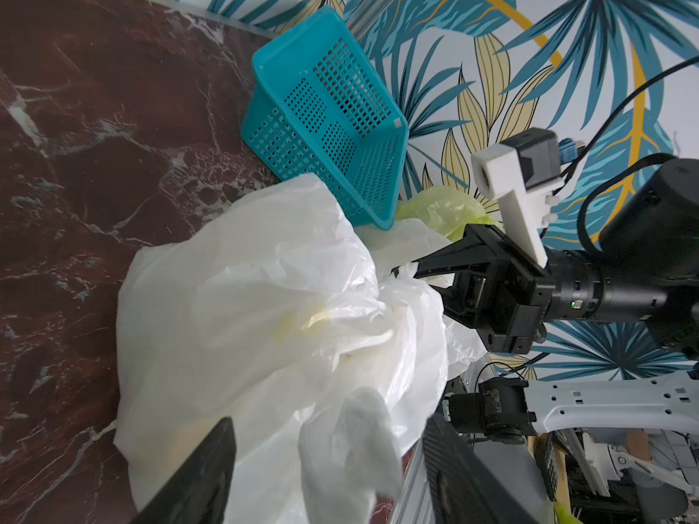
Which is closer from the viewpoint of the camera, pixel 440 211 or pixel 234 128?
pixel 234 128

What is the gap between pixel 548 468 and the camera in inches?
32.80

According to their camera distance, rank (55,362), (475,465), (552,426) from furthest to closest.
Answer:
(552,426) > (55,362) > (475,465)

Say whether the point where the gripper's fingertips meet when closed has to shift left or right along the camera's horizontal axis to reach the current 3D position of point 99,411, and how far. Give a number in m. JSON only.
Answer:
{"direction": "left", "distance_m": 0.182}

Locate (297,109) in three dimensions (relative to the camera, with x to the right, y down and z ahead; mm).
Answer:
(-96, -259, 527)

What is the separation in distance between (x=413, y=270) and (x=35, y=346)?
287mm

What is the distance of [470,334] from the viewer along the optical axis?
39.3cm

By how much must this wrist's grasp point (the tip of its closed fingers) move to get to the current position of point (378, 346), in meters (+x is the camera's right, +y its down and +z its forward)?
(0.021, -0.009, 0.058)

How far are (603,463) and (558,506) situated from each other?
0.504 meters

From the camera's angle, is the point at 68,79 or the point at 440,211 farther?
the point at 440,211

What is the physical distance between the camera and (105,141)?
27.0cm

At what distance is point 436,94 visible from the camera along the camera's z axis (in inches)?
27.35

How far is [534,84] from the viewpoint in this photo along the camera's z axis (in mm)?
608

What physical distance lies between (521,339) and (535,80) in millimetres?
591

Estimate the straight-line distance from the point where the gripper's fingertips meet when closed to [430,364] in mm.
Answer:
101

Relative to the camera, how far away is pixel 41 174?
0.736ft

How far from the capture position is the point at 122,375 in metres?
0.202

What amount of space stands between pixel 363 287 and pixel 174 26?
44.6 cm

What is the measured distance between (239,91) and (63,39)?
20.3 cm

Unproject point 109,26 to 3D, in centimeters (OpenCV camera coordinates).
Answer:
(-26.7, -24.6, 30.8)

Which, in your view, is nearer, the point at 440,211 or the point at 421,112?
the point at 440,211

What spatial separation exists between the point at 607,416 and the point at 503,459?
1.145 feet

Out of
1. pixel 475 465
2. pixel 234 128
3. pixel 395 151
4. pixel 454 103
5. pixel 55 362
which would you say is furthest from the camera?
pixel 454 103

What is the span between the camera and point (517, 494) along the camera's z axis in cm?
68.9

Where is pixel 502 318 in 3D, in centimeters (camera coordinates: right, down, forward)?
(11.9, 4.2, 23.9)

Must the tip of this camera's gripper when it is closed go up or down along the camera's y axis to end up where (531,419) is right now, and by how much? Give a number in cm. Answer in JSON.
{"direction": "down", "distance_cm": 17.4}

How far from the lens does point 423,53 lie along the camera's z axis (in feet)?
2.227
